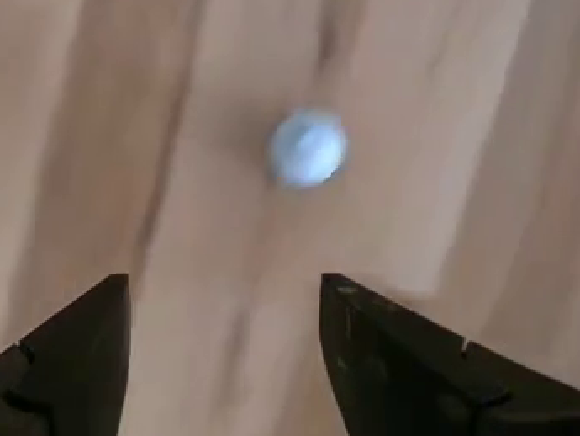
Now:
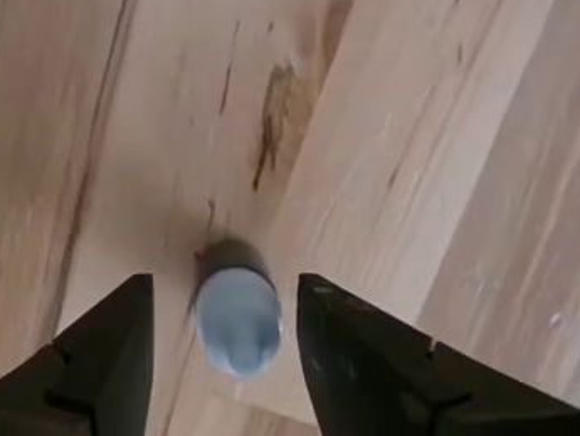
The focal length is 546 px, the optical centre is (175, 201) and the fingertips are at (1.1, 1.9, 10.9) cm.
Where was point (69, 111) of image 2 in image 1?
[171, 27]
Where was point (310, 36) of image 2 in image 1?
out of view
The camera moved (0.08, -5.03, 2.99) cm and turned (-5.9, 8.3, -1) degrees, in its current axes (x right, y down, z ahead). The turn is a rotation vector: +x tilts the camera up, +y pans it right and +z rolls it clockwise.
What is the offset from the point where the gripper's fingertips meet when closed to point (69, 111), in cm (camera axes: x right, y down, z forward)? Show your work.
Match in image 1: (171, 27)
Lens distortion: small
With the camera's turn undone = (171, 27) rotated by (5.9, -8.3, 1) degrees = (93, -41)
Disparity in y = -41 − 111 = -152 px
Pixels from centre = -41 − 201 = -242 px
Depth = (focal length × move down − pixels from centre × move ahead) / disparity = (546 × (-5.03) − (-242) × 2.99) / (-152) = (-2746.38 − (-723.58)) / (-152) = -2022.8 / (-152) = 13.3 cm
Right of the camera = (x − centre x) × depth / focal length = (69 − 175) × 13.3 / 546 = -2.6 cm
Down from the camera = (y − centre y) × depth / focal length = (111 − 201) × 13.3 / 546 = -2.2 cm
From the fingertips = (right, down, depth) − fingertips = (-2.6, -2.2, 13.3) − (1.1, 1.9, 10.9) = (-3.7, -4.1, 2.4) cm
Would the fingertips close on that exact spot? no
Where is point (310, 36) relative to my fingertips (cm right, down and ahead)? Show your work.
Match in image 1: out of view, so can't triangulate
Depth ≈ 12.9 cm
Right of the camera = (x − centre x) × depth / focal length = (310 − 175) × 12.9 / 546 = 3.2 cm
Down from the camera = (y − centre y) × depth / focal length = (36 − 201) × 12.9 / 546 = -3.9 cm
From the fingertips = (right, down, depth) − fingertips = (3.2, -3.9, 12.9) − (1.1, 1.9, 10.9) = (2.1, -5.8, 2.0) cm
Would the fingertips close on that exact spot? no
